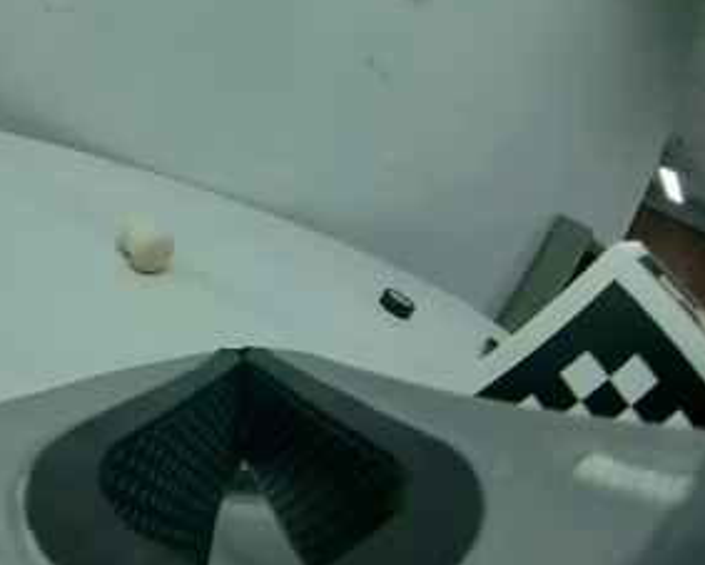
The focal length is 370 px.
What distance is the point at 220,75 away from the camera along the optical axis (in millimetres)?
480

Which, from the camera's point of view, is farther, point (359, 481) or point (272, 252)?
point (272, 252)

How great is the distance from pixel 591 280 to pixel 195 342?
0.850 feet

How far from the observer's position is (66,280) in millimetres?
236

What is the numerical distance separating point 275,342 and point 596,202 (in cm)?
162.7

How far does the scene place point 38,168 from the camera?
318 millimetres

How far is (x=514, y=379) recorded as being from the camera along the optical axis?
10.2 cm

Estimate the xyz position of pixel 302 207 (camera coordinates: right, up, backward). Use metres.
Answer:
(-0.091, 0.138, -0.699)

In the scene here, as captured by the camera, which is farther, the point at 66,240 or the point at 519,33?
the point at 519,33

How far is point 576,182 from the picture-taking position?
1303mm

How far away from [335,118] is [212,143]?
229 mm

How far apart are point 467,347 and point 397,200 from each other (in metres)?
0.366

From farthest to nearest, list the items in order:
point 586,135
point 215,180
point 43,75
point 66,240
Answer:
point 586,135 → point 215,180 → point 43,75 → point 66,240

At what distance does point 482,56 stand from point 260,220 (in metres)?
0.618

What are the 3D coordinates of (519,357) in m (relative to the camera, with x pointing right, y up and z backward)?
(0.043, -0.020, -0.101)

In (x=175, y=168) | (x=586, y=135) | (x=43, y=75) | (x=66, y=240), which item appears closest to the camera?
(x=66, y=240)

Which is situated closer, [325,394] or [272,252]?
[325,394]

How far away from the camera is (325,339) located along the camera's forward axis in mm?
394

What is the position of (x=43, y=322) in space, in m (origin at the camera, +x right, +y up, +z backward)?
(-0.192, -0.039, -0.197)

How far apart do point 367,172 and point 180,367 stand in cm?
68.9

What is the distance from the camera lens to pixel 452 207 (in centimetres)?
94.9

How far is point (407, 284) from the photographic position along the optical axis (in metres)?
0.717

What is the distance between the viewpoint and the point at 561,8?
0.825 meters
